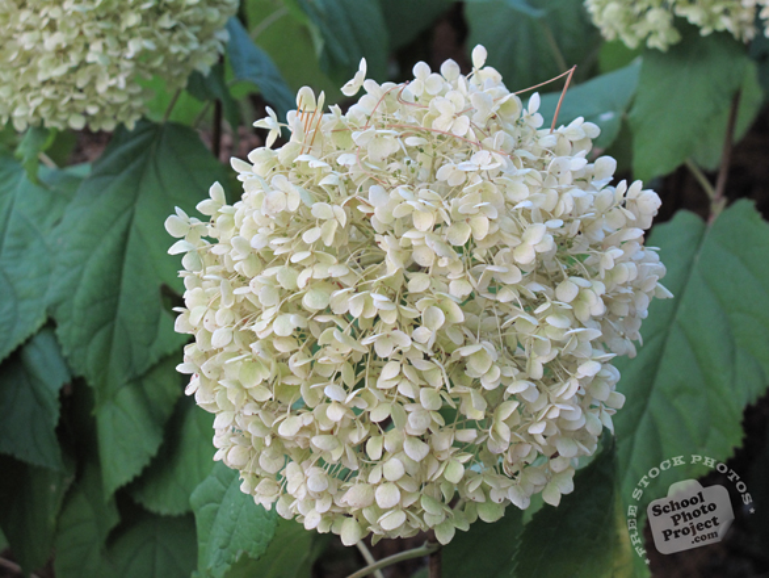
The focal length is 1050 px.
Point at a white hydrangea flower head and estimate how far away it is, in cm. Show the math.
Location: (415, 305)
Opposite edges: (226, 463), (612, 159)
Size in the image = √((612 − 226)² + (463 − 159)²) = 491 px
Actual size ≈ 18.5 cm
Distance = focal length × actual size / size in the image = 1050 × 18.5 / 491 = 39.6 cm
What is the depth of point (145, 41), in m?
0.56
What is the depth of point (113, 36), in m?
0.56
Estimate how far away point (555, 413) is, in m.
0.39
